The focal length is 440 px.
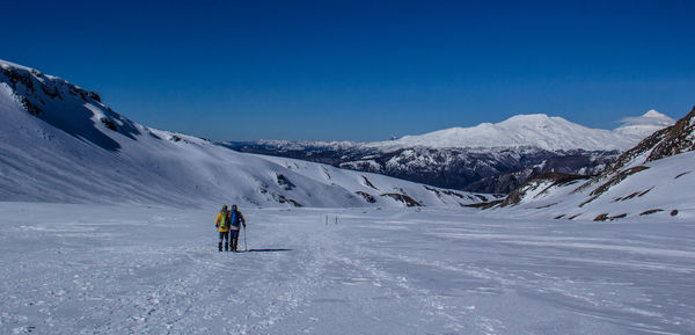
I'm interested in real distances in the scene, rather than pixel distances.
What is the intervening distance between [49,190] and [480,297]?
64.4 m

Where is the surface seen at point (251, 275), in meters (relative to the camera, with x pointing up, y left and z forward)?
(-3.11, 2.76, 12.86)

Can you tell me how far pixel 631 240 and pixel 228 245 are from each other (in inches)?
817

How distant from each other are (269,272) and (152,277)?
3.26 metres

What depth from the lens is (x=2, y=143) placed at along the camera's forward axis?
70.7 meters

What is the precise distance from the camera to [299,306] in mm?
9047

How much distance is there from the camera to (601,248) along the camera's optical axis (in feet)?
68.5

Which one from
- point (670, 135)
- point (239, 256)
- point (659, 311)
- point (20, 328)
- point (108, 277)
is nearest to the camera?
point (20, 328)

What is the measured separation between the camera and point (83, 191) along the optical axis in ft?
212

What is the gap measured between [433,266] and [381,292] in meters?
5.25

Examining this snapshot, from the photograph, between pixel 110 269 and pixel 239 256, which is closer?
pixel 110 269

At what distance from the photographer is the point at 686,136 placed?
229 ft

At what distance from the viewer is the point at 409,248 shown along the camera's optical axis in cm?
2131

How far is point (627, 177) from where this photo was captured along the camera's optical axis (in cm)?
5841

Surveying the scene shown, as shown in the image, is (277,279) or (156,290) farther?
(277,279)

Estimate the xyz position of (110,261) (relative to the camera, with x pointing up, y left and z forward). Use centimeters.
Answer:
(-304, 766, 1439)

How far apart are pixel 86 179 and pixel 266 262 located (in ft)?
228

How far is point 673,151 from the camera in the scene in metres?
69.9

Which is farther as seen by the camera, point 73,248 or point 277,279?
point 73,248

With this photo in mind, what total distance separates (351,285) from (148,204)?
66.2 m

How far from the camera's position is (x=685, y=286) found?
38.6ft

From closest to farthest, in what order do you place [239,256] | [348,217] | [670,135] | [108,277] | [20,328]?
[20,328], [108,277], [239,256], [348,217], [670,135]

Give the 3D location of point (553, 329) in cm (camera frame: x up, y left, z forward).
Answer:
(-284, -360, 779)
